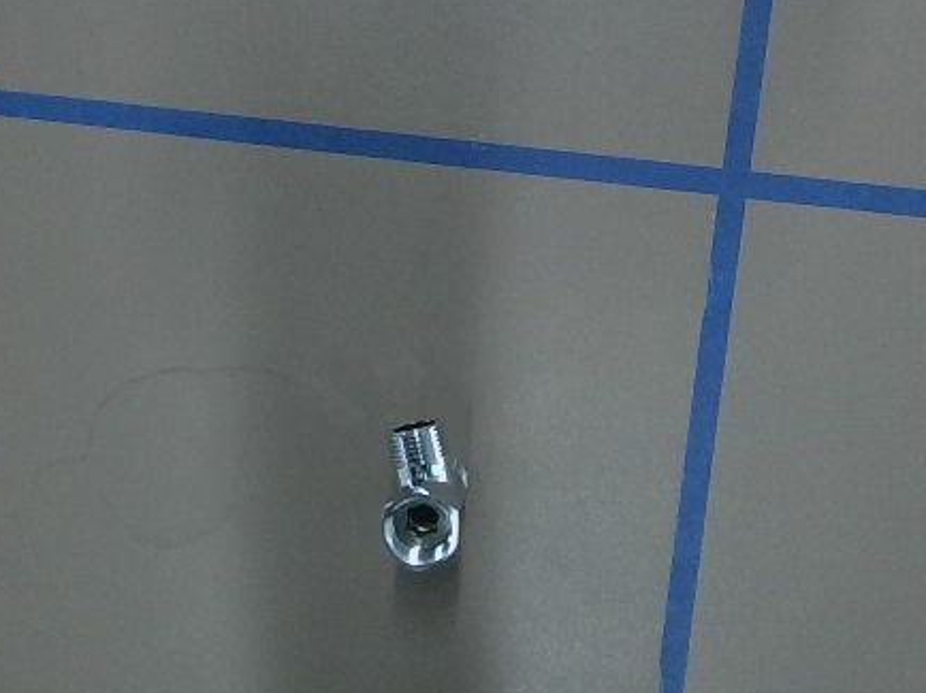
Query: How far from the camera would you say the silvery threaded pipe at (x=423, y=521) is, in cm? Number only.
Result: 32.8
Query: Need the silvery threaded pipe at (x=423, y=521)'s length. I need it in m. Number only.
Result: 0.049
